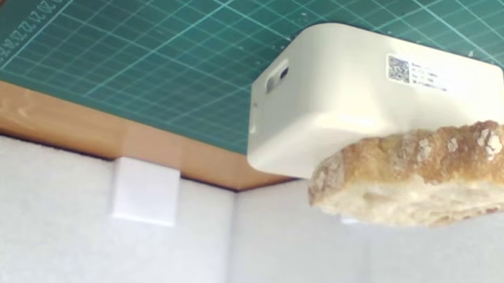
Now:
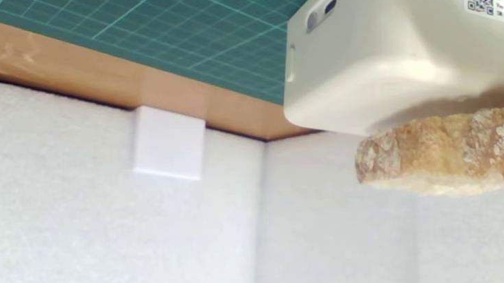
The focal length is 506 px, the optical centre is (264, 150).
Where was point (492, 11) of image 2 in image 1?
[408, 80]
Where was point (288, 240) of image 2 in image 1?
out of view
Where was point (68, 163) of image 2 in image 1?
[50, 207]
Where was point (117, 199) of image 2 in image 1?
[94, 243]
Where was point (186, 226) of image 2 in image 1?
[159, 270]
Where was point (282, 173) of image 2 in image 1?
[251, 220]
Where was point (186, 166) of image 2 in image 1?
[161, 212]
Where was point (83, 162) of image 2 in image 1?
[65, 207]
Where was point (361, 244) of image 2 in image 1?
out of view
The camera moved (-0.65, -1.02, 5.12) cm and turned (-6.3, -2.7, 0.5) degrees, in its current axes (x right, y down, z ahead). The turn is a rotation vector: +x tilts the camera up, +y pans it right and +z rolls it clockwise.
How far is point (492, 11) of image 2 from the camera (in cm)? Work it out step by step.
Match in image 1: (408, 80)
Lens distortion: small
With the camera's turn undone = (408, 80) rotated by (6.3, 2.7, -0.5) degrees = (437, 19)
Parallax in x = 437 - 492 = -55 px
Pixels from centre = 437 - 264 = 173 px
Depth = (focal length * move right - pixels from centre * move ahead) / parallax = (506 * (-0.65) - 173 * 5.12) / (-55) = (-328.9 - 885.76) / (-55) = -1214.66 / (-55) = 22.1 cm
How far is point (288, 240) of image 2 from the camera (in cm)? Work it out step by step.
Match in image 1: out of view, so can't triangulate
Depth ≈ 57.2 cm
